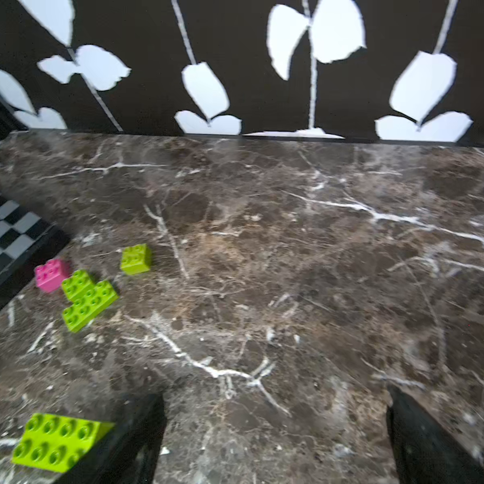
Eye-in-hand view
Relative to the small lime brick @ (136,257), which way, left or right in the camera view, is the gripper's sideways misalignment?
right
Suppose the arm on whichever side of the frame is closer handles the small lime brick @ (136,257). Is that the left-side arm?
yes
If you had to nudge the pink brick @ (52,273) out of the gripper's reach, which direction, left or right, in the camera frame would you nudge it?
left
